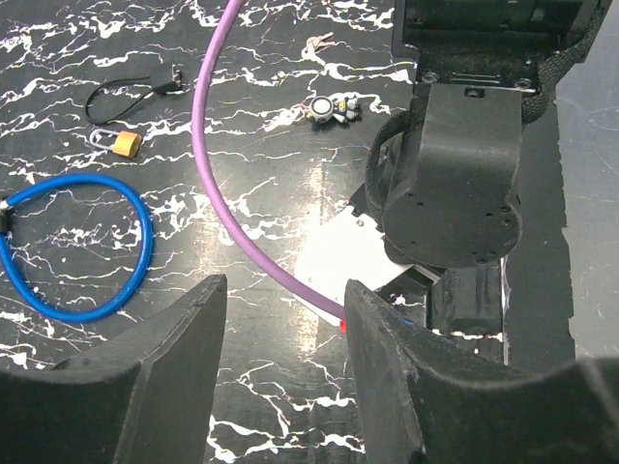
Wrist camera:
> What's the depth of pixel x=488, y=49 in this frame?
Estimated at 189 mm.
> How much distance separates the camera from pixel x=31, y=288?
483 mm.
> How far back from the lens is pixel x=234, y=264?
I'd say 442 mm.
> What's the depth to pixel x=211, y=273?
The camera is 444 mm from pixel x=211, y=273.
